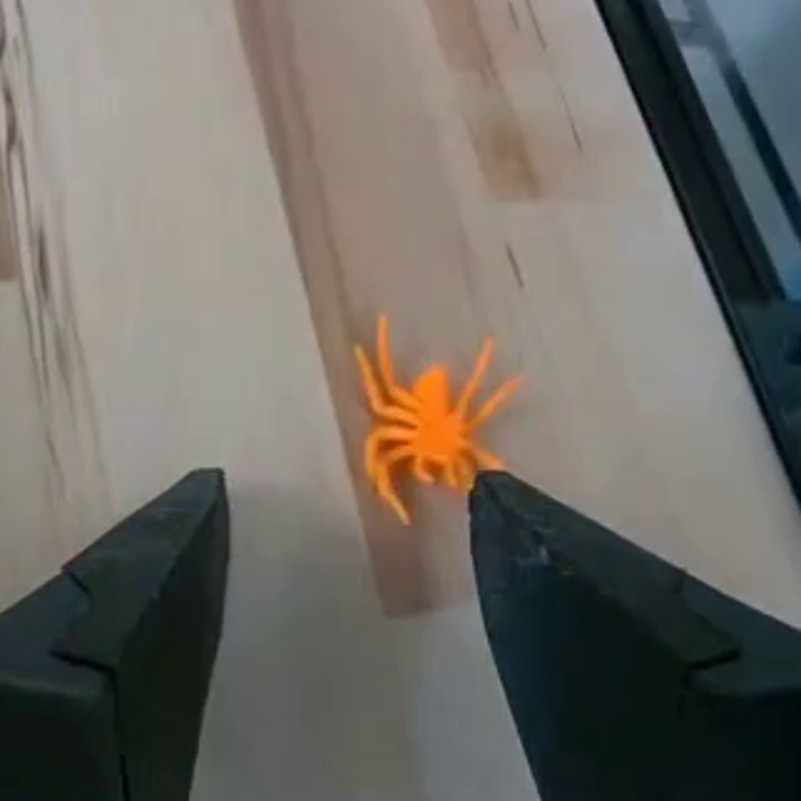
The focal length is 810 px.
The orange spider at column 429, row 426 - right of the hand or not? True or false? true
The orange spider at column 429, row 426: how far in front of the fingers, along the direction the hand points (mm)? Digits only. 22
